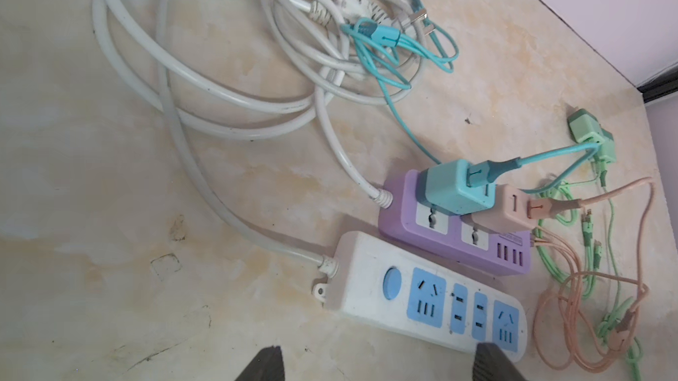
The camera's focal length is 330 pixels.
- If I rotate the picture 270 degrees clockwise, is the gripper below or above the purple power strip at (456, 229)?
1. below 2. above
- 1.
- If you scatter-plot the objects' pixel coordinates on matplotlib's default y-up axes without inverting them, which of the teal charger at (454, 189) or the white strip at (431, 300) is plotted higher?
1. the white strip 2. the teal charger
- 1.
